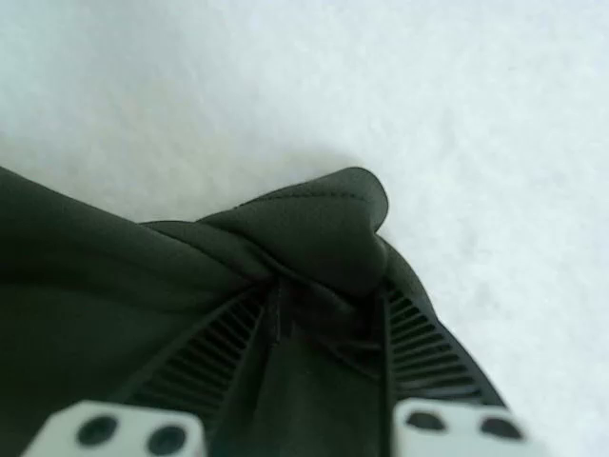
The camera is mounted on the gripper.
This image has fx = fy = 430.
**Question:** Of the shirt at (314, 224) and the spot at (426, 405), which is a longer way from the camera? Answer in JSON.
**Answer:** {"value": "shirt at (314, 224)"}

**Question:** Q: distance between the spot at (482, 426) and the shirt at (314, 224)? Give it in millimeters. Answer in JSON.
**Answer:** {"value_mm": 60}

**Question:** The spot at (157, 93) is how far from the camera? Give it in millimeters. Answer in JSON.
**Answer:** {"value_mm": 121}

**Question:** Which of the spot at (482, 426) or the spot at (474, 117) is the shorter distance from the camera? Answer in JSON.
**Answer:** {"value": "spot at (482, 426)"}

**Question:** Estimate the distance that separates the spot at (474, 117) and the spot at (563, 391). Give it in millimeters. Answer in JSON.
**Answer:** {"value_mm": 85}

